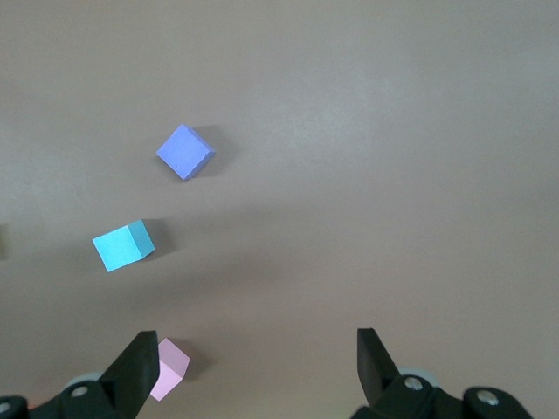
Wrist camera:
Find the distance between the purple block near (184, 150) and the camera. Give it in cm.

51.4

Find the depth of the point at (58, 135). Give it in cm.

56.4

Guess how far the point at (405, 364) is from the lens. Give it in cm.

63.7

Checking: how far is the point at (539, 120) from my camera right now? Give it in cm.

57.2

